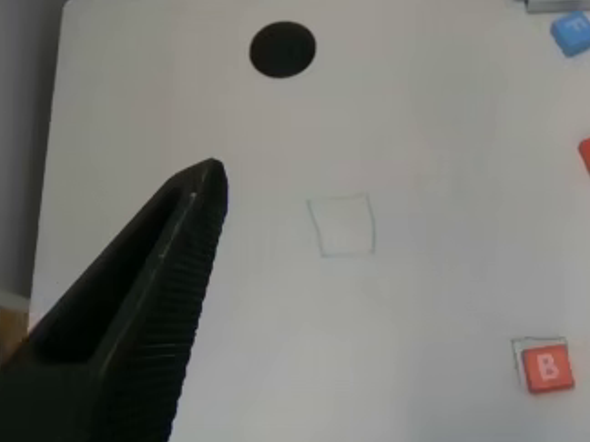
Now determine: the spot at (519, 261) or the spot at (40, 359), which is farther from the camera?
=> That would be the spot at (519, 261).
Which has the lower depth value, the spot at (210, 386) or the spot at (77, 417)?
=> The spot at (77, 417) is nearer the lens.
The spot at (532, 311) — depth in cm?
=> The depth is 41.4 centimeters.
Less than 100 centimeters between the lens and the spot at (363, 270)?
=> yes
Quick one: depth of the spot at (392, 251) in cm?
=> About 44.7 centimeters.
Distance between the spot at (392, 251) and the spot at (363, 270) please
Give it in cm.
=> About 2.6 centimeters apart.
